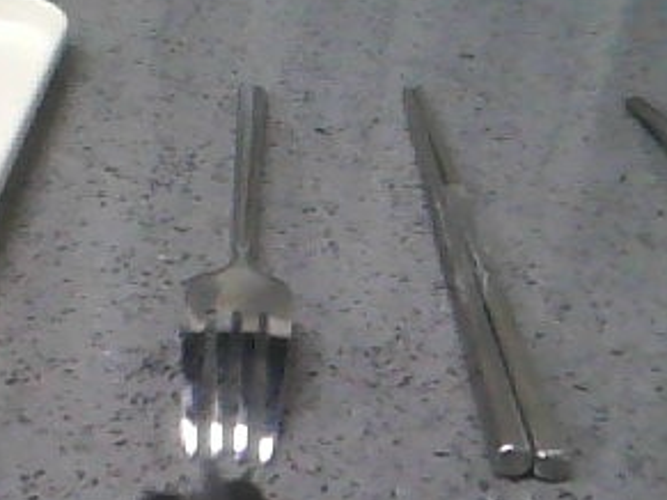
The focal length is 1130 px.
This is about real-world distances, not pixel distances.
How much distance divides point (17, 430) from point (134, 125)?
5.83 inches

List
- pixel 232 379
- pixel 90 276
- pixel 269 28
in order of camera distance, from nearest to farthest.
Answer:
pixel 232 379 → pixel 90 276 → pixel 269 28

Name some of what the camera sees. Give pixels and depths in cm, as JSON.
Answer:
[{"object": "fork", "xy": [244, 294], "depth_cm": 25.8}, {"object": "knife", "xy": [477, 294], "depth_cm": 27.6}]

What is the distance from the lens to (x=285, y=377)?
0.244m

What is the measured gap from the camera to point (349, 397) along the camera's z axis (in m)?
0.241

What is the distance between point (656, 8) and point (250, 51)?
0.182 metres

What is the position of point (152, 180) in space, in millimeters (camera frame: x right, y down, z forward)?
(-51, -20, 316)

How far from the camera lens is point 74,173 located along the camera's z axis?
0.314 m

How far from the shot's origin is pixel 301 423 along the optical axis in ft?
0.761

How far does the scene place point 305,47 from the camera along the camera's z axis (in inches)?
16.39

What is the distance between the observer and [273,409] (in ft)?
0.767

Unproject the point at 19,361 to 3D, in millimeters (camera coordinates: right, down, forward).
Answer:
(-68, 24, 238)

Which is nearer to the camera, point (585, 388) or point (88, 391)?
point (88, 391)

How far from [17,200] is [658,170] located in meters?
0.189

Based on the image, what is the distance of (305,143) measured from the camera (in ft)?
1.138

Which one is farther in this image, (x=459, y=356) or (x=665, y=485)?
(x=459, y=356)

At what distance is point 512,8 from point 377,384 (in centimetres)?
26.9

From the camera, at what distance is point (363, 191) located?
32.2cm
